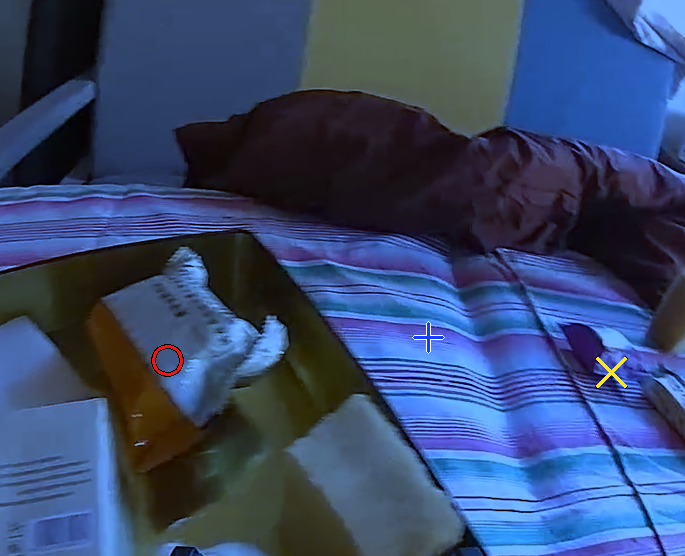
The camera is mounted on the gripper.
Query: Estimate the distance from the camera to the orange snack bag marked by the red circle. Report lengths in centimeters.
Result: 22.9 cm
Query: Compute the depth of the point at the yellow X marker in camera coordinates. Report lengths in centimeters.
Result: 35.4 cm
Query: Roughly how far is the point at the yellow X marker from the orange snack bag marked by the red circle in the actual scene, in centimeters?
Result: 29.5 cm
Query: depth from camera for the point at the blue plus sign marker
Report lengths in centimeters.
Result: 37.1 cm
